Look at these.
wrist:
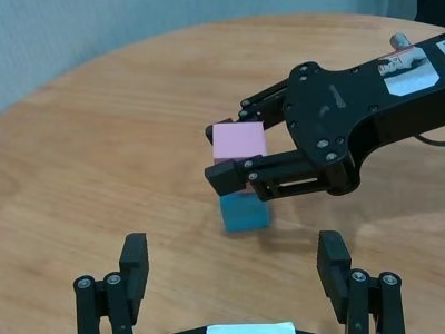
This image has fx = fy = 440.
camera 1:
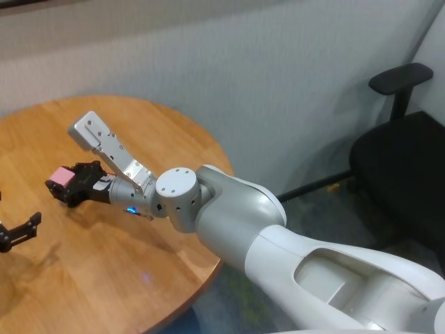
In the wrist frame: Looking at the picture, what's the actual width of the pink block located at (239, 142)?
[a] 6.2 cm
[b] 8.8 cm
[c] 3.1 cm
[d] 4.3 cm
c
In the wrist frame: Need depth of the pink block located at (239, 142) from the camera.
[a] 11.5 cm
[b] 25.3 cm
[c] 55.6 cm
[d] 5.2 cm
b
